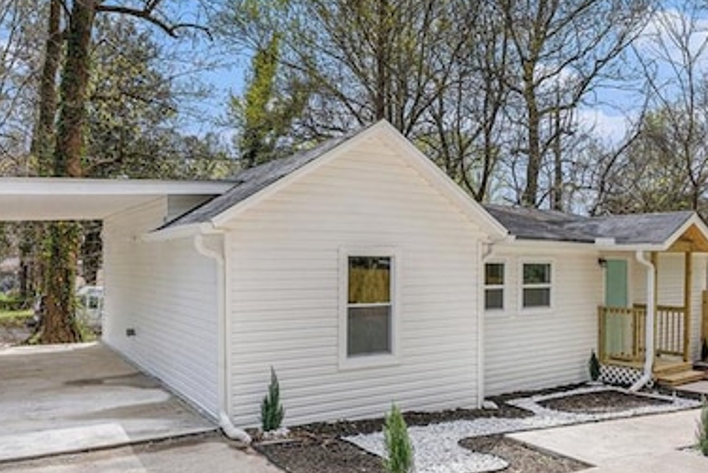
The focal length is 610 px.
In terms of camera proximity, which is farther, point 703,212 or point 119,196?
point 703,212

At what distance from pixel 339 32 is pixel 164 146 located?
22.1 feet

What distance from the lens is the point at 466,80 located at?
17.8 metres

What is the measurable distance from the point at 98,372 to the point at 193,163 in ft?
32.3

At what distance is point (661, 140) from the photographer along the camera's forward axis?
1881cm

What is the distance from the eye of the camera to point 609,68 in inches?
712

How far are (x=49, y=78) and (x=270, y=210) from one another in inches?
462

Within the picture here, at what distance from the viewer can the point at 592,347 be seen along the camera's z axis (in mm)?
11246

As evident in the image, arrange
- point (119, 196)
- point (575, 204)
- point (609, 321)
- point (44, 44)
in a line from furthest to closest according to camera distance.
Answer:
point (575, 204) → point (44, 44) → point (609, 321) → point (119, 196)

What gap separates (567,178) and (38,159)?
15.6 meters

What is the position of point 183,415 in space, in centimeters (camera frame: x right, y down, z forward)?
(-212, 225, 758)

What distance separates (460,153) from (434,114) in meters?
1.44

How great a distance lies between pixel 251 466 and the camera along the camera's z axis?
5785mm

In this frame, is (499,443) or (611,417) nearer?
(499,443)

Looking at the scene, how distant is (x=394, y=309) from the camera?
8032 mm

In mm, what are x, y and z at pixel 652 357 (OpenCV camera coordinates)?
(5380, 2178, 10612)

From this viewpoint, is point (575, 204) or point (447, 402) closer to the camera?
point (447, 402)

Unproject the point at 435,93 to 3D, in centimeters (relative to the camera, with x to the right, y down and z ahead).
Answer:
(233, -398, 1744)

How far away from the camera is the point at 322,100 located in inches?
691

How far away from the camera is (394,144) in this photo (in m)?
7.97

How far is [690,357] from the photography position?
37.8 feet

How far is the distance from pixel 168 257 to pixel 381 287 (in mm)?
3504

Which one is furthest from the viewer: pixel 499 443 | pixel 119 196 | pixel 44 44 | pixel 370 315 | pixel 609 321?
pixel 44 44
